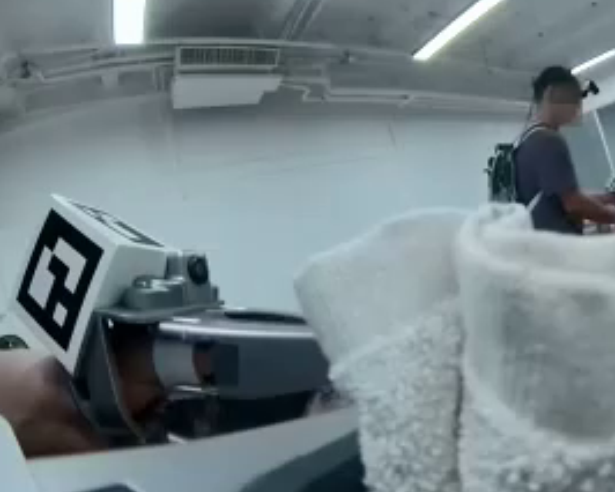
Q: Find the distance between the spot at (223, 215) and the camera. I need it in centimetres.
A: I'd estimate 382.4cm.
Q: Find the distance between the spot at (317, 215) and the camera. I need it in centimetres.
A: I'd estimate 410.7cm.
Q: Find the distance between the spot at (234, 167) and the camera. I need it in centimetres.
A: I'd estimate 391.1cm.
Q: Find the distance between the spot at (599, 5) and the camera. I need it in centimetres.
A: I'd estimate 318.9cm.
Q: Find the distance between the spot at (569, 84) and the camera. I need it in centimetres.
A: I'd estimate 105.6cm.
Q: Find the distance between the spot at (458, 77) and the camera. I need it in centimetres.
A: I'd estimate 447.6cm.
